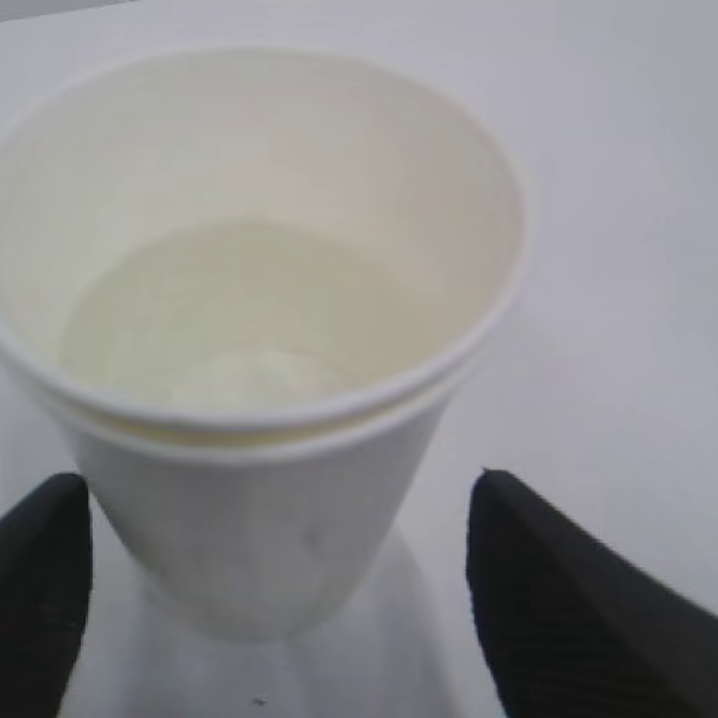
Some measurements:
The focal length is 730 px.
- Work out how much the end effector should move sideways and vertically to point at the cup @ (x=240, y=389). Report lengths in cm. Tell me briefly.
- Move 0.9 cm to the left and 0.3 cm up.
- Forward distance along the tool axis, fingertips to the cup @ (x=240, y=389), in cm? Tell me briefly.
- 4.7 cm or so.
